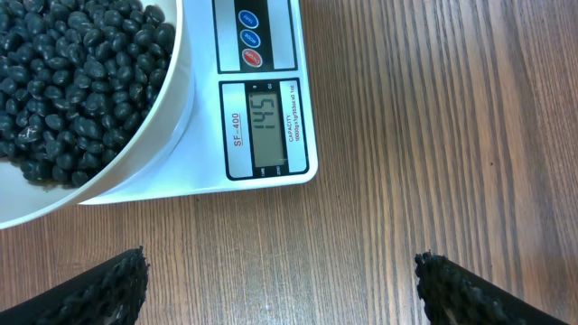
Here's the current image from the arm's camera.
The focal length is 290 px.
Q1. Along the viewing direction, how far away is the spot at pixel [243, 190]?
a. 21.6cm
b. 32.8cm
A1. a

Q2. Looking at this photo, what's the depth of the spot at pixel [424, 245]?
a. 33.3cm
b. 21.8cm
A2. b

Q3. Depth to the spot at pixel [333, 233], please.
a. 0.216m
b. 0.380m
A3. a

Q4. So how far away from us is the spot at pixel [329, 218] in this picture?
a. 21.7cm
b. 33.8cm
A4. a

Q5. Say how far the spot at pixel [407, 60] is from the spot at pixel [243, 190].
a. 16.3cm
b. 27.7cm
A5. a

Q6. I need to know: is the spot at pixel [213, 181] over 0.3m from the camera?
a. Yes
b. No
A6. b

